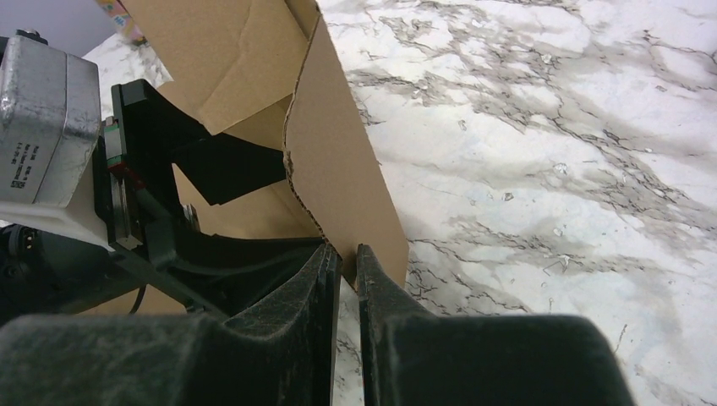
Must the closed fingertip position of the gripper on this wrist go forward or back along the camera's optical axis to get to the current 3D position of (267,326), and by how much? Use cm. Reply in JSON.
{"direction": "back", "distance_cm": 8.0}

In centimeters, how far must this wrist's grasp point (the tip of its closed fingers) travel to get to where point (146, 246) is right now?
8.9

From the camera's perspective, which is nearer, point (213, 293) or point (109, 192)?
point (109, 192)

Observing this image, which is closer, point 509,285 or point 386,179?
point 509,285

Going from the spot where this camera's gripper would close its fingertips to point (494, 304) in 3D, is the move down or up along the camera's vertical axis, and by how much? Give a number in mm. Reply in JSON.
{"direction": "down", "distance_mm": 45}

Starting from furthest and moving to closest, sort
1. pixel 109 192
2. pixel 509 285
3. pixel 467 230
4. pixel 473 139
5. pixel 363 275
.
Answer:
pixel 473 139, pixel 467 230, pixel 509 285, pixel 109 192, pixel 363 275

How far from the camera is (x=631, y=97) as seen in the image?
0.938 ft

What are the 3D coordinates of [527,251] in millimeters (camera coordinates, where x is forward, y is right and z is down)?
(246, 112, 31)

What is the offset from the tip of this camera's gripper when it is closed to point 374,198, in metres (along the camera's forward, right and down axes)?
(0.040, 0.013, -0.022)

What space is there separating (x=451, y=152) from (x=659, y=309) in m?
0.170

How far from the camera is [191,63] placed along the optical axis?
141 millimetres

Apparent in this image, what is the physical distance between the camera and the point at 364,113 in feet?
1.144

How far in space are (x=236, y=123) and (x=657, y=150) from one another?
0.933 feet

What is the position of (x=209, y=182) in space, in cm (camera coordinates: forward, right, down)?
(24.1, -9.9, -1.5)

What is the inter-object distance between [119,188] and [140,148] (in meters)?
0.030

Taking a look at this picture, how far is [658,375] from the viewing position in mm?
195

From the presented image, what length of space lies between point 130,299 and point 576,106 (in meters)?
0.383

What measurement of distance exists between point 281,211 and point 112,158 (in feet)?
0.521

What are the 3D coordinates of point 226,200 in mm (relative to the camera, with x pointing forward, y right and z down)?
(260, -95, -3)

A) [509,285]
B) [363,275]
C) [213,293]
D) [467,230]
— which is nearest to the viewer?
[363,275]

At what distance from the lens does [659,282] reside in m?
0.217

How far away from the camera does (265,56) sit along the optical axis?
0.146 meters

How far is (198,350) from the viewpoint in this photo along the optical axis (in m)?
0.034

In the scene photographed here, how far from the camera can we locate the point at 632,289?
0.718 ft

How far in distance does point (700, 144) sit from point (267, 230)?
0.326 metres

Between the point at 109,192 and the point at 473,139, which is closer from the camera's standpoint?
the point at 109,192

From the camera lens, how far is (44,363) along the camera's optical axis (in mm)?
31
